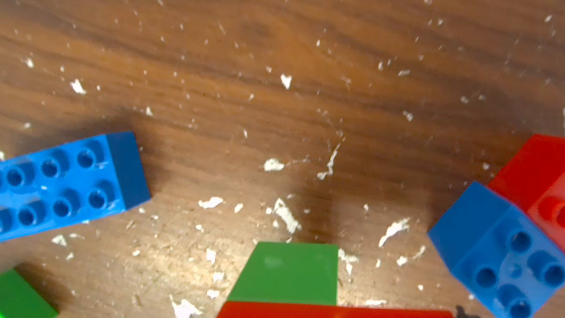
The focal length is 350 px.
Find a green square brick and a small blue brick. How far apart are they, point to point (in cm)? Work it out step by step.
Green square brick: pixel (2, 315), depth ≈ 15.6 cm
Small blue brick: pixel (68, 184), depth ≈ 14.8 cm
Gap in the image plane ≈ 6.5 cm
Depth gap = 15.6 - 14.8 = 0.8 cm
Distance = √(gap in the image plane² + depth gap²) = √(6.5² + 0.8²) = 6.5 cm
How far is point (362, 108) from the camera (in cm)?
15.7
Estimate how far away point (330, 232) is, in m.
0.163
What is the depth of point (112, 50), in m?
0.161
